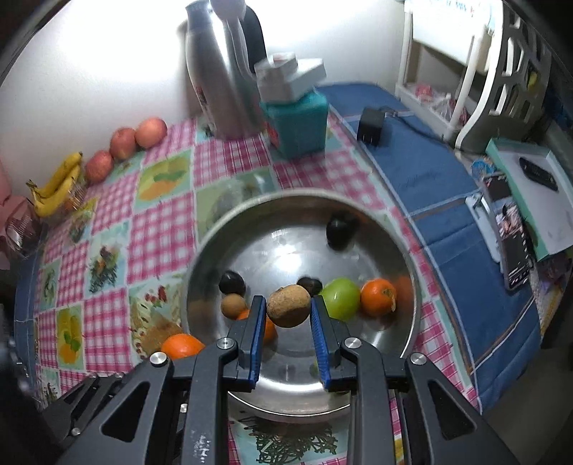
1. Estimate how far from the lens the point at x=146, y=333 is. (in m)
0.217
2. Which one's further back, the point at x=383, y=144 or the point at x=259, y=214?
point at x=383, y=144
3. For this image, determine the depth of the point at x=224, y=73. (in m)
0.239
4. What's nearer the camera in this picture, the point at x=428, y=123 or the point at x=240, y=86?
point at x=240, y=86
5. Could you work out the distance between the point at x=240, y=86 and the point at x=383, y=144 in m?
0.246
